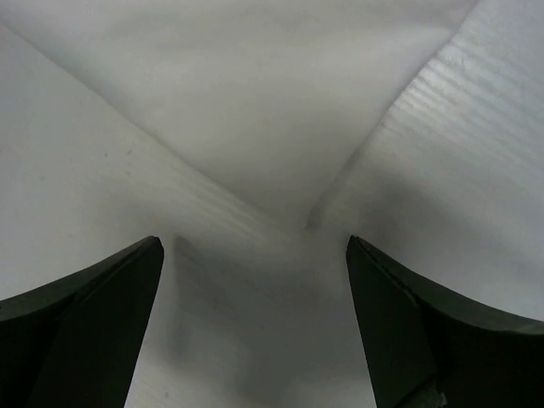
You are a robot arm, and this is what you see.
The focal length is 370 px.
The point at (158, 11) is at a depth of 14.3 centimeters.
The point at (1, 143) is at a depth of 16.9 centimeters.
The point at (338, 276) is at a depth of 15.2 centimeters.
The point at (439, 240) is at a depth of 14.2 centimeters.
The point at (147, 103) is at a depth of 15.2 centimeters.
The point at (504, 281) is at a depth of 14.1 centimeters.
